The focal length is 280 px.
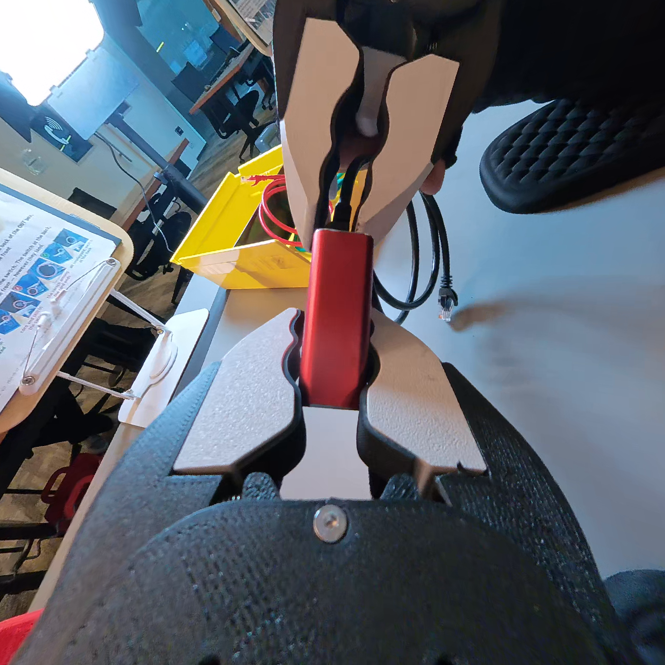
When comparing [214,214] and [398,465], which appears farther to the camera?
[214,214]

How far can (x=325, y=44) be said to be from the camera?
0.381 ft

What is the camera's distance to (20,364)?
1.144ft

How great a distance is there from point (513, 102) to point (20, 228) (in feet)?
2.000

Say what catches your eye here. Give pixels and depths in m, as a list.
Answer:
- white table [539, 324]: 0.213 m

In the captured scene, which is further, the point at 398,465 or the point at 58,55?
the point at 58,55

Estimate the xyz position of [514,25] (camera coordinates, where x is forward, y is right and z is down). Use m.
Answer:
(0.189, 0.123, -0.208)

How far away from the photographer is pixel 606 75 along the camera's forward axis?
0.228m

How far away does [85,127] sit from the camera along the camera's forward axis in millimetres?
559

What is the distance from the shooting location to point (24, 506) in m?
2.332

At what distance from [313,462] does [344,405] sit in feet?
0.654

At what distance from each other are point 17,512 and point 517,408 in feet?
12.358

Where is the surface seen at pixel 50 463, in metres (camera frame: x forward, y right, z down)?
(2.458, -2.483, 1.155)

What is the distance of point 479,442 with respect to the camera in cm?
6.8

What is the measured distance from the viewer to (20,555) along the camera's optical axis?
196.1 centimetres

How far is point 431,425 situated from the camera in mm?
72

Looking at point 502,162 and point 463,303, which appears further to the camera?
point 502,162

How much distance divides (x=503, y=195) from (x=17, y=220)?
616 millimetres
